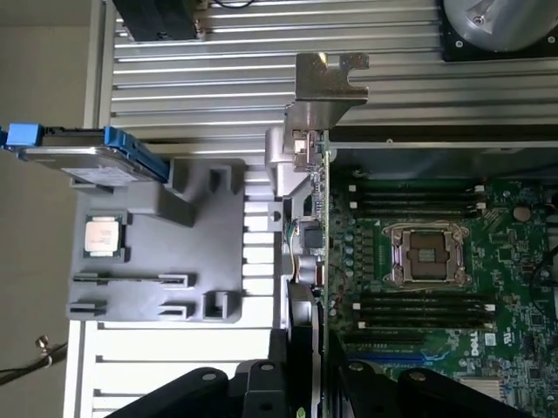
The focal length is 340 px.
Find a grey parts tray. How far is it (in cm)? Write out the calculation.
Location: (179, 273)
Edges: (74, 238), (241, 242)
Span in the image = sqrt((241 - 74)^2 + (242 - 238)^2) = 167 px
Physical span: about 21.5 cm
Distance from the camera = focal length * physical span / span in the image = 340 * 21.5 / 167 = 43.8 cm
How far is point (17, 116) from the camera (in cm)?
140.4
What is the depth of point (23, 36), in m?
1.452
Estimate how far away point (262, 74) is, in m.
0.467
